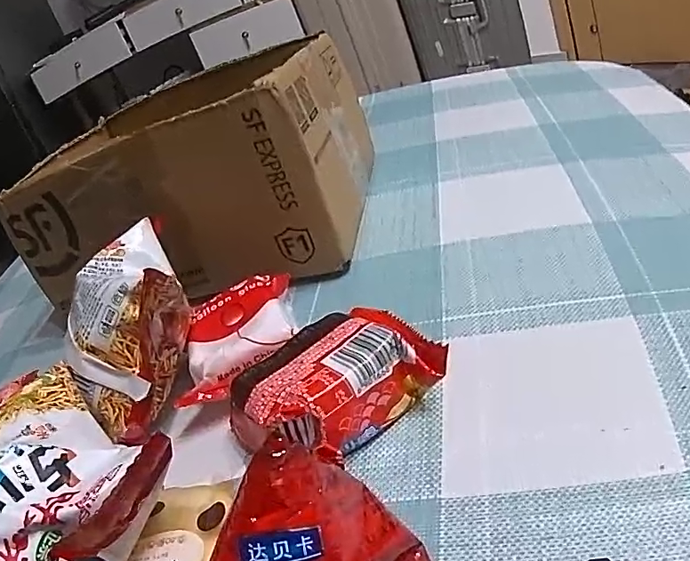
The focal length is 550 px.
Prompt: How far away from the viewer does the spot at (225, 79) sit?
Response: 41.7 cm.

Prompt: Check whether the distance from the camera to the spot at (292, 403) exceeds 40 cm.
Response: Nope.

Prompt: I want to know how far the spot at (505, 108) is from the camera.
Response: 47.0 cm.

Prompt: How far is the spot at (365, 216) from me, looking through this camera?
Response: 35.9 cm.

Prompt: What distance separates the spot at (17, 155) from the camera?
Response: 203.5 cm.

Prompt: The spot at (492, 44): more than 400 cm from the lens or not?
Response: Nope.

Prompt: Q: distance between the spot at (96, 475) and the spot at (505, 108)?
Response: 44.6 cm.

